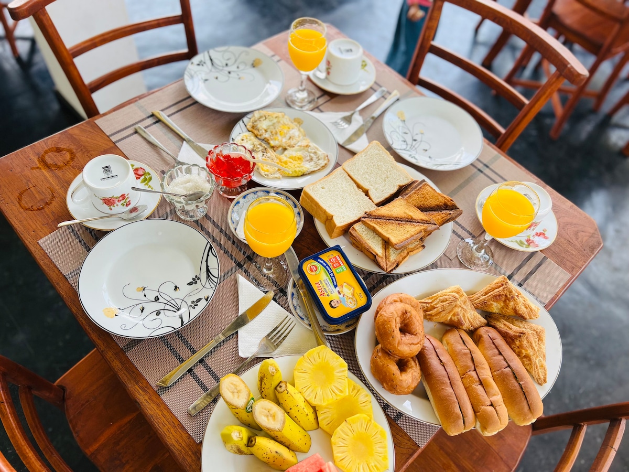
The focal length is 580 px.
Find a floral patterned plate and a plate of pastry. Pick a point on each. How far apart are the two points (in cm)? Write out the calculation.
Floral patterned plate: pixel (148, 277), depth ≈ 80.8 cm
Plate of pastry: pixel (459, 350), depth ≈ 76.3 cm
Gap across the image ≈ 43.4 cm
Depth gap = 80.8 - 76.3 = 4.5 cm
Total distance = sqrt(gap across the image^2 + depth gap^2) = sqrt(43.4^2 + 4.5^2) = 43.6 cm
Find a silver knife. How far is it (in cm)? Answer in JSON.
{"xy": [217, 339], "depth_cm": 77.5}
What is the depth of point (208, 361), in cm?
76.2
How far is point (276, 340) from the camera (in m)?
0.778
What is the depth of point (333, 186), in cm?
89.2
